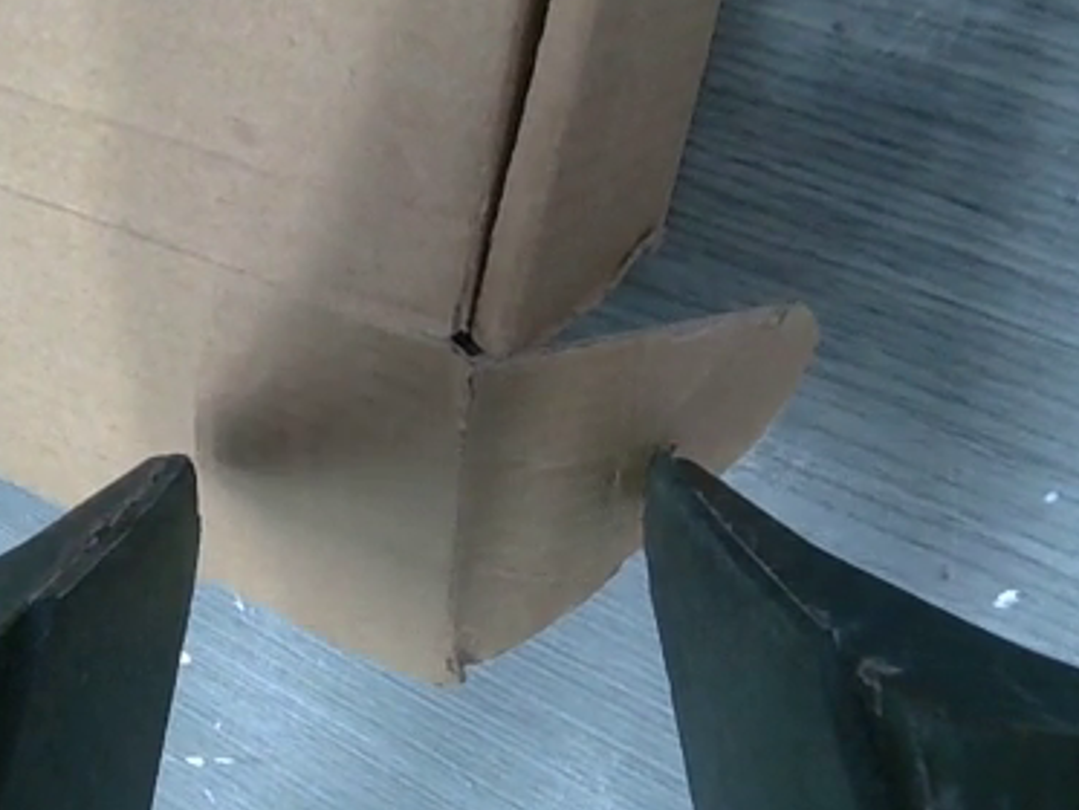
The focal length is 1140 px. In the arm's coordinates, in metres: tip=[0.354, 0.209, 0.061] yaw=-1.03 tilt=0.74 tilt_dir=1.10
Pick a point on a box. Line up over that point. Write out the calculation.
Box: at (125, 47)
Spot straight below the gripper: (410, 473)
Offset right in the image ~ -0.029 m
Offset up in the image ~ 0.055 m
Image right, in the arm's axes = (cos(yaw), sin(yaw)) = (cos(-1.03), sin(-1.03)) = (0.515, -0.857)
Image up, in the arm's axes = (-sin(yaw), cos(yaw)) = (0.857, 0.515)
Move = offset right * image right + offset up * image up = -0.029 * (0.515, -0.857) + 0.055 * (0.857, 0.515) = (0.032, 0.053) m
Target = tip + move = (0.354, 0.209) + (0.032, 0.053) = (0.386, 0.262) m
Length of the move = sqrt(0.032**2 + 0.053**2) = 0.062 m
Lined up before the move (within 0.02 m)? 0.062 >= 0.02, so no
